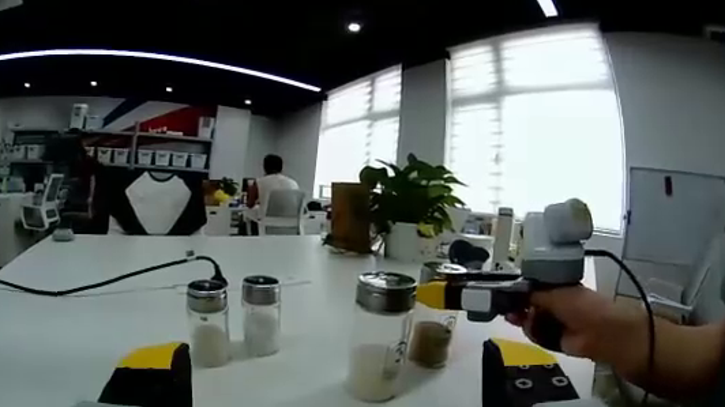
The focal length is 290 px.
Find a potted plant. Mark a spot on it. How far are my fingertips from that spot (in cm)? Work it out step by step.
Where the fingertips would meet: pixel (334, 330), depth ≈ 12.4 cm
Potted plant: pixel (413, 196), depth ≈ 90.4 cm
Forward = object depth − fingertip depth = 90.4 − 12.4 = 78.0 cm
Right of the fingertips ≈ 24.1 cm
Down from the fingertips ≈ -12.6 cm
Total distance = √(forward² + right² + down²) = √(78.0² + 24.1² + (-12.6)²) = 82.6 cm
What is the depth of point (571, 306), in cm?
17.3
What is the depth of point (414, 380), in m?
0.271
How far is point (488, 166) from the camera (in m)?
2.244
